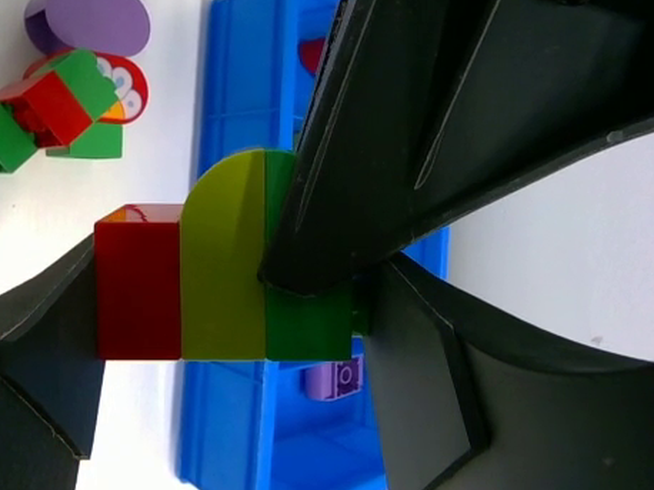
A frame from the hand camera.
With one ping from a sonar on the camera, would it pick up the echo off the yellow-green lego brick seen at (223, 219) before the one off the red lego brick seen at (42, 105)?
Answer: yes
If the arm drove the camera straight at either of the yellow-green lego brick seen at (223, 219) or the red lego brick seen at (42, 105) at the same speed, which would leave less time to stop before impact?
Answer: the yellow-green lego brick
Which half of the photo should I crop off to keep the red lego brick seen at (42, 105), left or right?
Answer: right
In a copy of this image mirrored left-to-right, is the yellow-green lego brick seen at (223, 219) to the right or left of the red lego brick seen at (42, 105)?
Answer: left
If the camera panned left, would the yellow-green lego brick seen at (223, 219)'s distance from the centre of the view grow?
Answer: no
